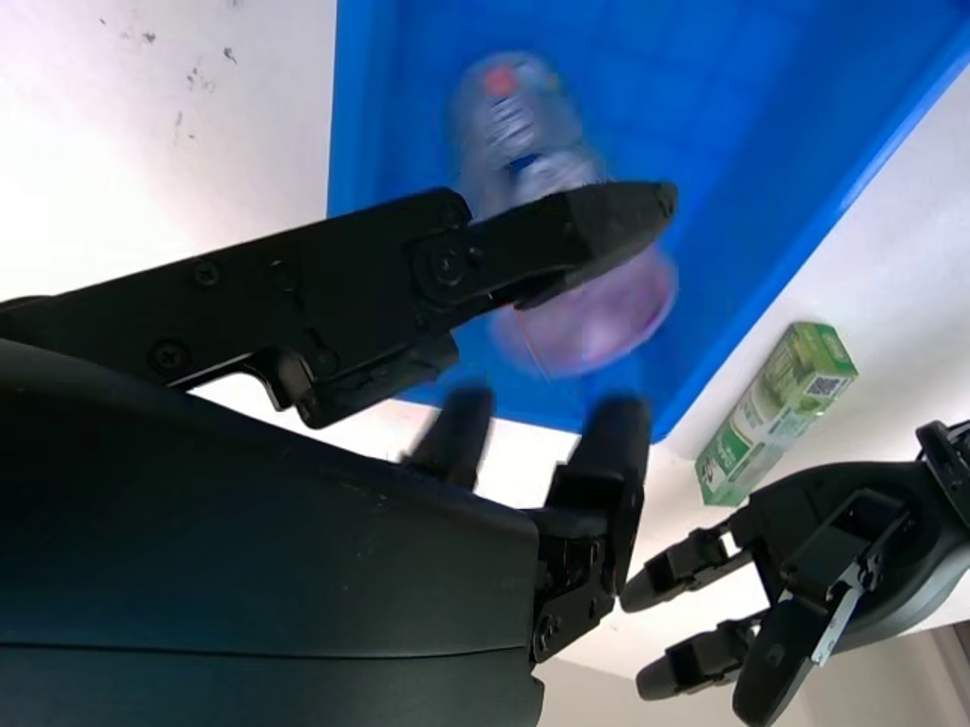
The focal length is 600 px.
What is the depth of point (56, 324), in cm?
6.3
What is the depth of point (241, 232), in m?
0.281
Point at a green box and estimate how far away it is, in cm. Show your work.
Location: (810, 370)
Opposite edges: (745, 394), (796, 440)
Apparent size = √((796 - 745)² + (440 - 394)²) = 69 px
Actual size ≈ 3.7 cm
Depth = focal length · actual size / apparent size = 600 · 3.7 / 69 = 32.2 cm
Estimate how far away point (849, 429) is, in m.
0.386
